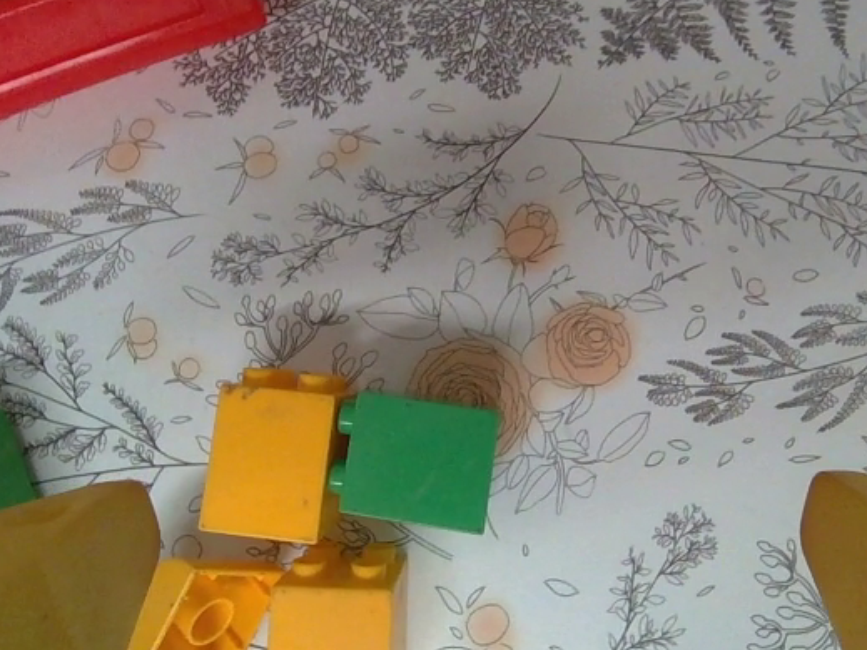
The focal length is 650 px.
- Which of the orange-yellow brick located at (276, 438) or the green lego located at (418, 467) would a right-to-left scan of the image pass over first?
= the green lego
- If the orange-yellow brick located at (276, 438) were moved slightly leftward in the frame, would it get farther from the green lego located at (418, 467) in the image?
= yes
